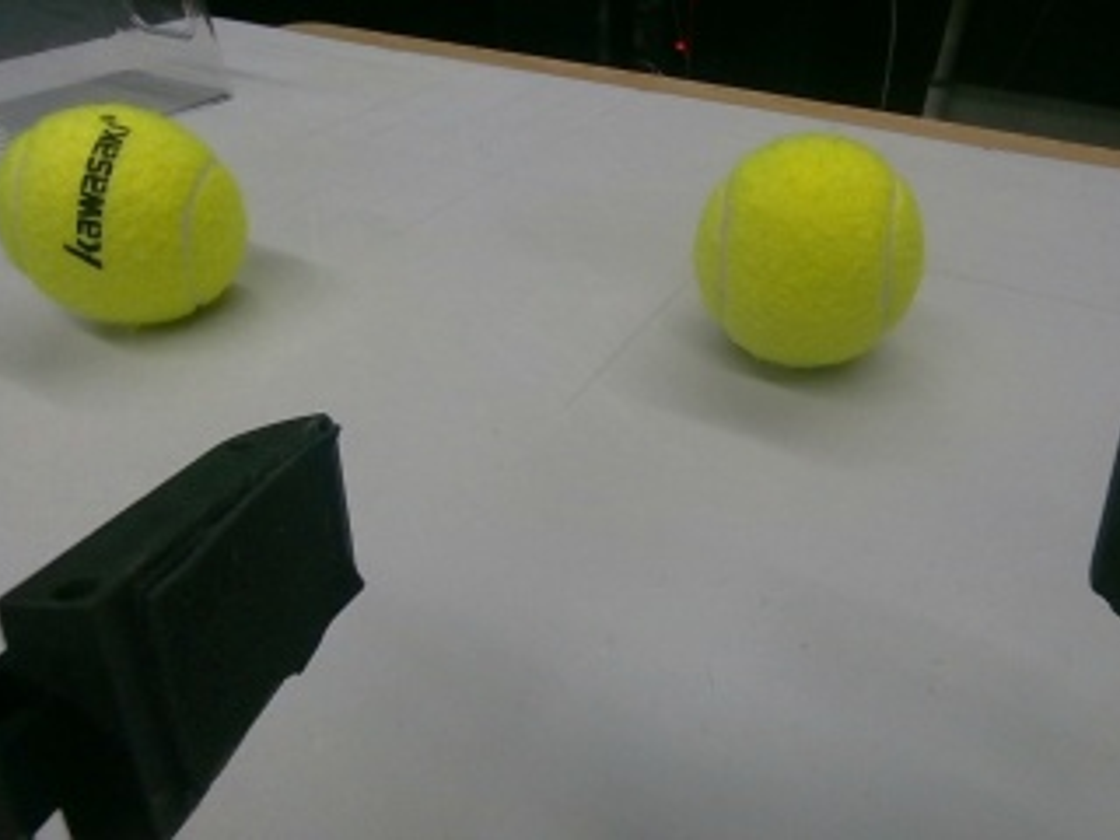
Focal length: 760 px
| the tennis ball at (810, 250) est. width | 6 centimetres |
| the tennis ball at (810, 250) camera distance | 19 centimetres |
